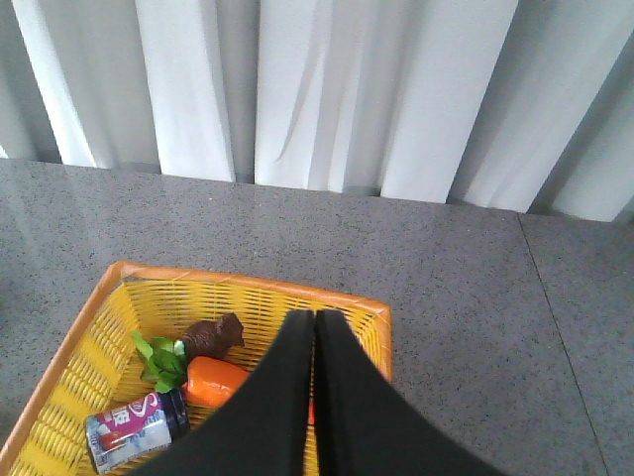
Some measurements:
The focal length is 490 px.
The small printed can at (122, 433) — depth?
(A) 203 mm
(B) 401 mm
(B) 401 mm
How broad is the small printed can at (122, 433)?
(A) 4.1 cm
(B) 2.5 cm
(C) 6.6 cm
(A) 4.1 cm
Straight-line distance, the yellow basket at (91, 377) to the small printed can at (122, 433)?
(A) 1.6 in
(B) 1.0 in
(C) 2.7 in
(C) 2.7 in
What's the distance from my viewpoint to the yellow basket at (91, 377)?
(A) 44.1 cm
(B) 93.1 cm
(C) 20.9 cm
(A) 44.1 cm
